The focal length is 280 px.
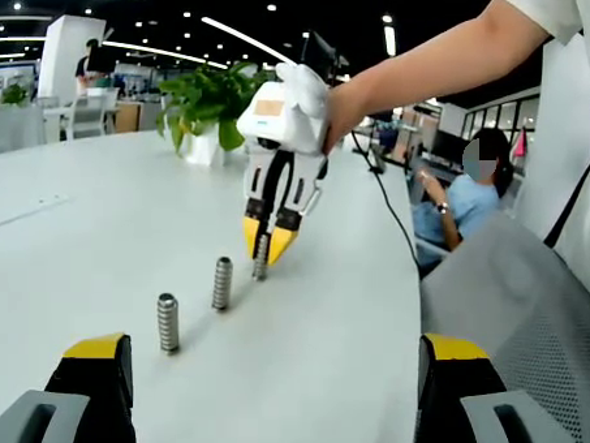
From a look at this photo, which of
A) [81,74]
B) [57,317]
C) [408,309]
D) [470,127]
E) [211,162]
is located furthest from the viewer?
[470,127]

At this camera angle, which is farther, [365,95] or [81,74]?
[81,74]

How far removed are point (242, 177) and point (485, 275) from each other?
1.910 ft

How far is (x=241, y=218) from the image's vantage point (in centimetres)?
46.8

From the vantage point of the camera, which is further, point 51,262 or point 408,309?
point 408,309

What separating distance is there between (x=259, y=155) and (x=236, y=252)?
0.144 meters

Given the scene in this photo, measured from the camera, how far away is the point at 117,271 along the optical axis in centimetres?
25.8

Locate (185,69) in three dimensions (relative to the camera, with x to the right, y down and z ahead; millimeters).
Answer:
(-2589, -3745, 5613)

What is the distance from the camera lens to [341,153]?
163.3 centimetres

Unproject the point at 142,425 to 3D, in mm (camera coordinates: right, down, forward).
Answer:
(-98, 139, 125)

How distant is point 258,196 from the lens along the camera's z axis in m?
0.291

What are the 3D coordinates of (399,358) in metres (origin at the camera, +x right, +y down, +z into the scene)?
(0.110, 0.139, 0.243)

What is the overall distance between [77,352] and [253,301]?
220mm

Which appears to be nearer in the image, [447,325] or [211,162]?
[447,325]

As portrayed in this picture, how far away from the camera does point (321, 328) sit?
26.6 centimetres

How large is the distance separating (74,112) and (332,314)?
3.235 meters

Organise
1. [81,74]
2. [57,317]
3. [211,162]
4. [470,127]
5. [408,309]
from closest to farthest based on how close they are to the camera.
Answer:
1. [57,317]
2. [408,309]
3. [211,162]
4. [81,74]
5. [470,127]

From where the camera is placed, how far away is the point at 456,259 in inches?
13.45

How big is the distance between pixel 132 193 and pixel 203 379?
0.407 meters

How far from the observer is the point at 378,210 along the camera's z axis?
0.700 m

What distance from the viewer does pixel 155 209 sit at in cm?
42.2

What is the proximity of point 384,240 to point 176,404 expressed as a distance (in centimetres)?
46.3

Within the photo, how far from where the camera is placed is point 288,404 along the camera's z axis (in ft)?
0.580
